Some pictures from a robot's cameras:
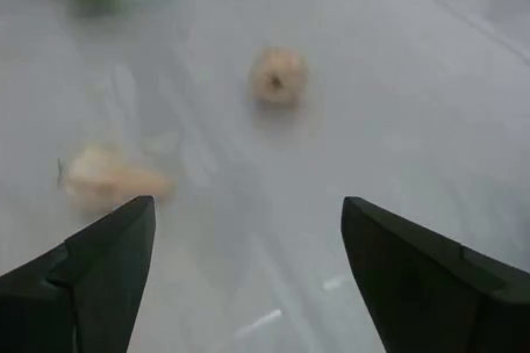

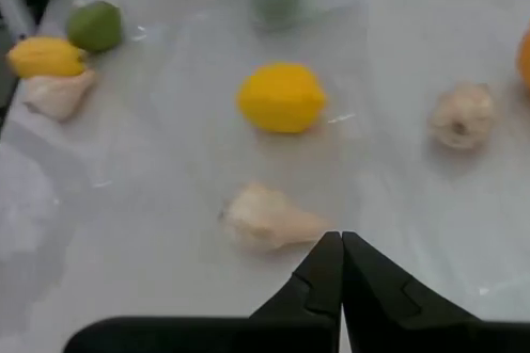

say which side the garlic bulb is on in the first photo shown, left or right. Left
